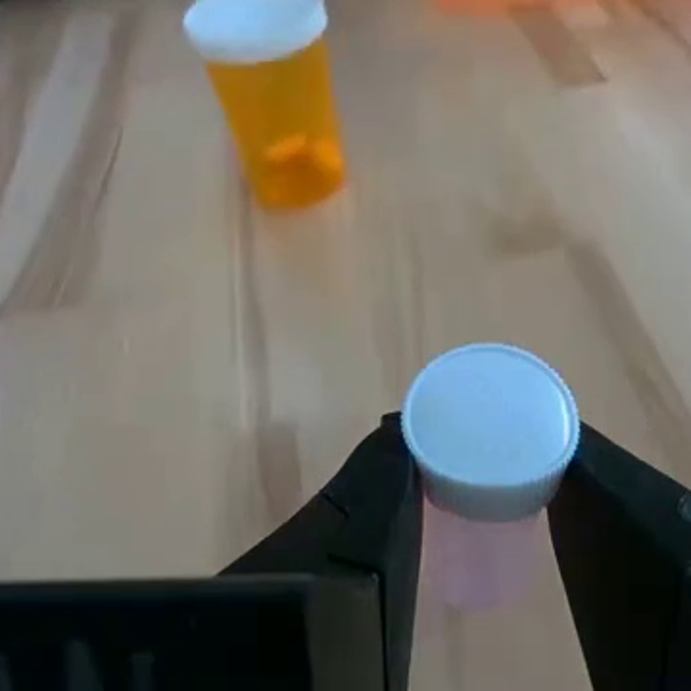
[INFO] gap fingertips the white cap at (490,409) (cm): 2.1
